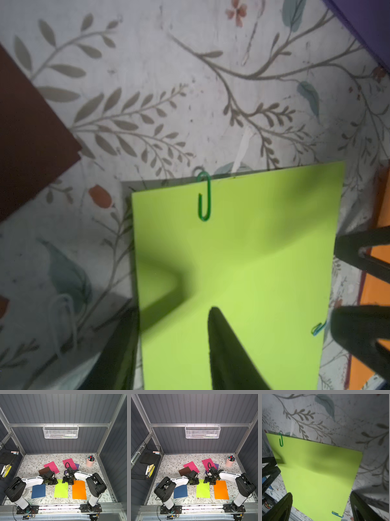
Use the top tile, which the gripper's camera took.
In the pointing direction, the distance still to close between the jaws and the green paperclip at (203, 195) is 1.1 in.
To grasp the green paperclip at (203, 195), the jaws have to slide right.
